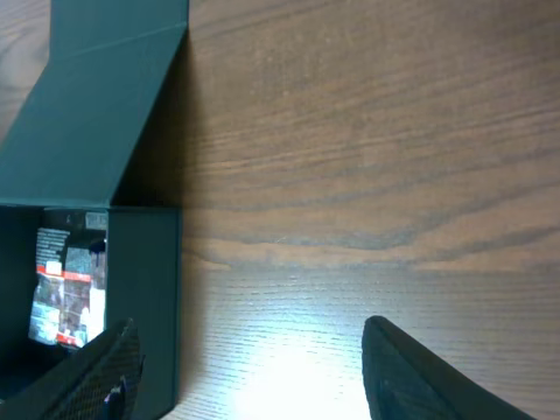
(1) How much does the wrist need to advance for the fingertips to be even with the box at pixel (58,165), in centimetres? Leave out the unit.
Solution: 23.3
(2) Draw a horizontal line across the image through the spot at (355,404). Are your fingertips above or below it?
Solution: above
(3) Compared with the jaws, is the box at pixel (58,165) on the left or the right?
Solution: left
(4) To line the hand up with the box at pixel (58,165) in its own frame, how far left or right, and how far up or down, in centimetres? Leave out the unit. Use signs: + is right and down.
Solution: -16.0, 2.8
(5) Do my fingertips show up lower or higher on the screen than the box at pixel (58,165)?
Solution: lower
